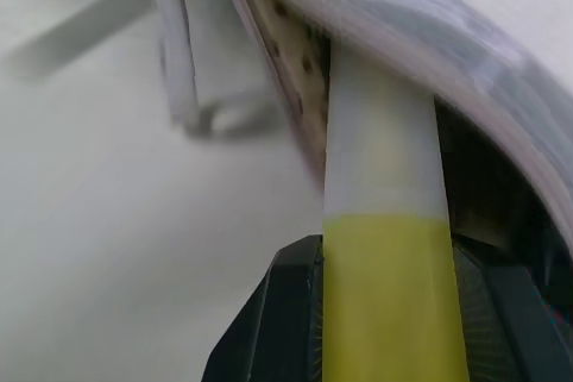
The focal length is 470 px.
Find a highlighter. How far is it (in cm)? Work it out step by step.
Location: (383, 270)
Opposite edges: (323, 228), (449, 228)
Size in pixels = 449 - 323 = 126 px
True size: about 2.4 cm
Distance = focal length * true size / size in pixels = 470 * 2.4 / 126 = 9.0 cm
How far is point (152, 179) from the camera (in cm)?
15.3
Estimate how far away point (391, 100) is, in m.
0.102
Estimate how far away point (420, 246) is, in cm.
8.6
